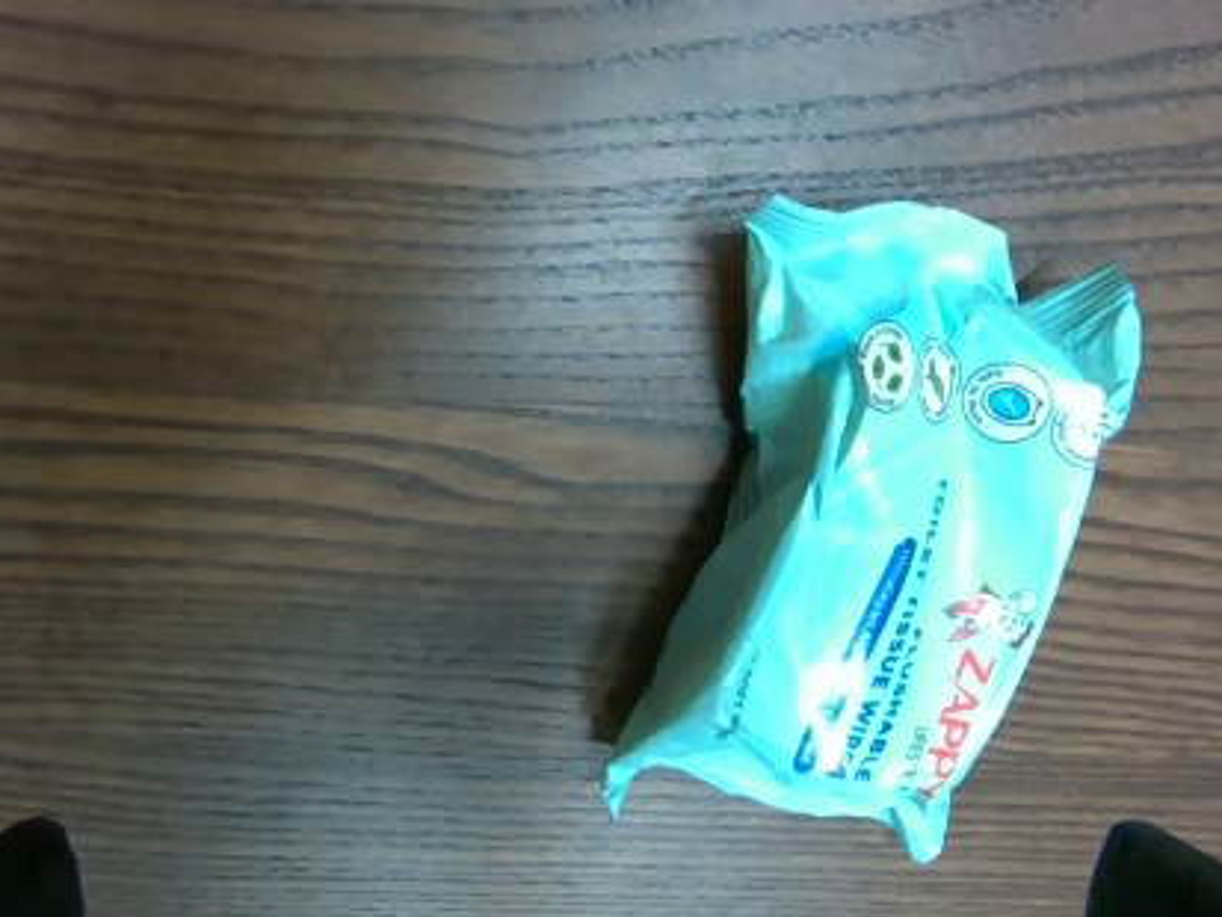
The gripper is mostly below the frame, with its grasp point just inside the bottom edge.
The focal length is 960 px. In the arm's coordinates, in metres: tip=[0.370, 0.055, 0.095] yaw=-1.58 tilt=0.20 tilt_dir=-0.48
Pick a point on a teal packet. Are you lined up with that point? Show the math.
Teal packet: at (939, 397)
Going straight down, the gripper lands at: (515, 559)
Error right in the picture ~ 0.069 m
Error up in the picture ~ 0.038 m
Picture right, in the arm's axes = (cos(yaw), sin(yaw)) = (cos(-1.58), sin(-1.58)) = (-0.009, -1.000)
Picture up, in the arm's axes = (-sin(yaw), cos(yaw)) = (1.000, -0.009)
Move = error right * picture right + error up * picture up = 0.069 * (-0.009, -1.000) + 0.038 * (1.000, -0.009) = (0.037, -0.069) m
New position = tip + move = (0.370, 0.055) + (0.037, -0.069) = (0.407, -0.014) m
Length of the move = sqrt(0.037**2 + (-0.069)**2) = 0.078 m
Lined up (within 0.02 m)? 0.078 >= 0.02, so no
